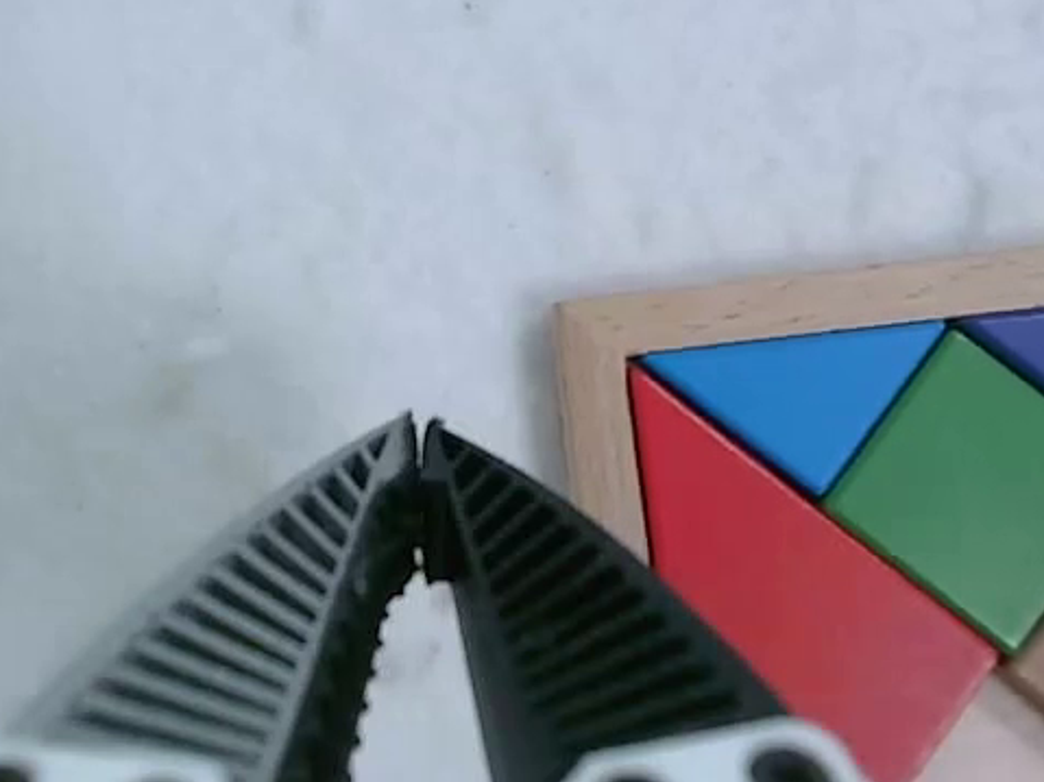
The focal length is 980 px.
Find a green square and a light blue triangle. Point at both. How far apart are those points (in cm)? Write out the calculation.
Green square: pixel (979, 484), depth ≈ 14.5 cm
Light blue triangle: pixel (800, 397), depth ≈ 14.7 cm
Offset in the image plane ≈ 2.8 cm
Depth offset = 14.7 − 14.5 = 0.2 cm
Straight-line distance = √(offset in the image plane² + depth offset²) = √(2.8² + 0.2²) = 2.8 cm
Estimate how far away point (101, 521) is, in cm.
15.5
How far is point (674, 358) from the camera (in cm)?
14.9
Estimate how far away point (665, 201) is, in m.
0.161
